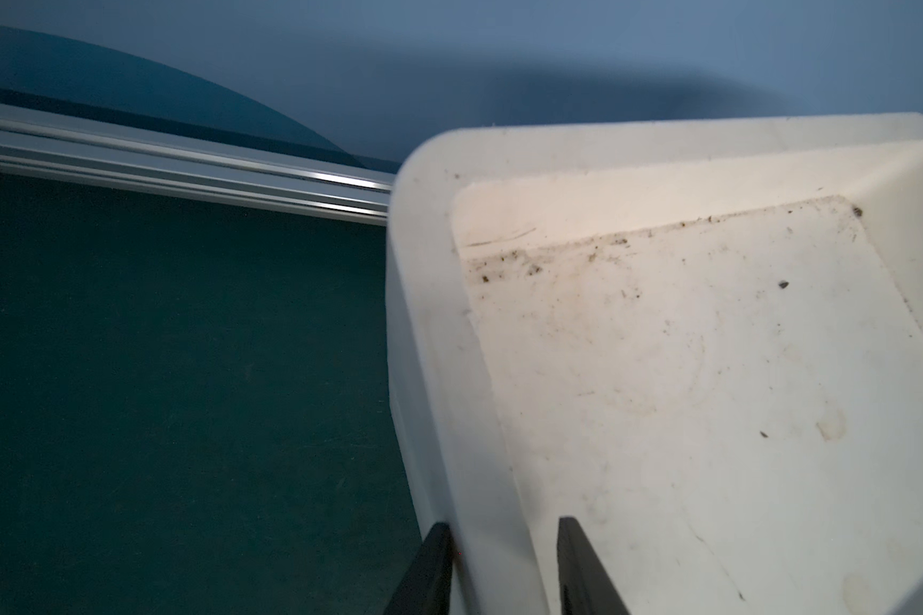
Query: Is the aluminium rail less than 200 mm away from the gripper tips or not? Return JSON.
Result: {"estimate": false}
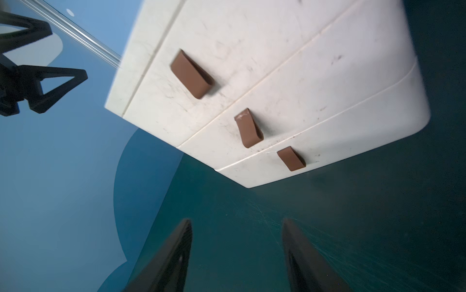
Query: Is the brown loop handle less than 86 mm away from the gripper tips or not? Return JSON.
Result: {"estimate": false}
